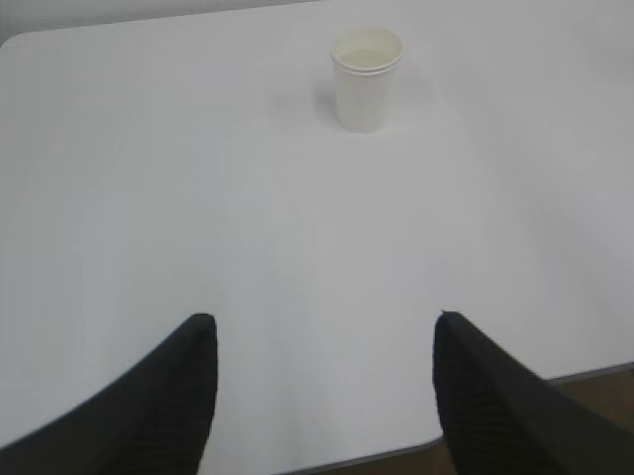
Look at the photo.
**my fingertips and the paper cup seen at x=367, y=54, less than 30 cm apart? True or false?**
false

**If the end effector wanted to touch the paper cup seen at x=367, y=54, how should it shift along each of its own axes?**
right: 4.4 cm, then up: 5.3 cm, then forward: 41.0 cm

